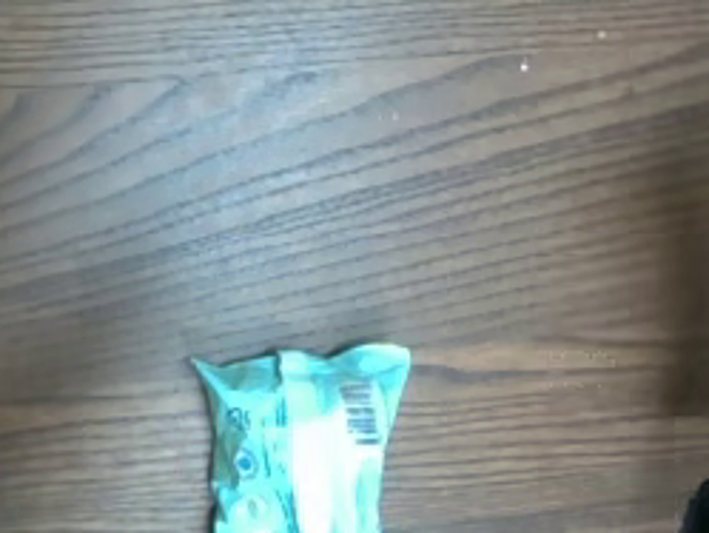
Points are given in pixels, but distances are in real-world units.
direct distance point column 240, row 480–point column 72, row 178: 13 centimeters.
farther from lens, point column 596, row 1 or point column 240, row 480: Point column 596, row 1.
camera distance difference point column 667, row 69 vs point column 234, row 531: 7 centimeters.
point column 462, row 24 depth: 40 centimeters.
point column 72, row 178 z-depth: 36 centimeters.
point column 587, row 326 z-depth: 42 centimeters.
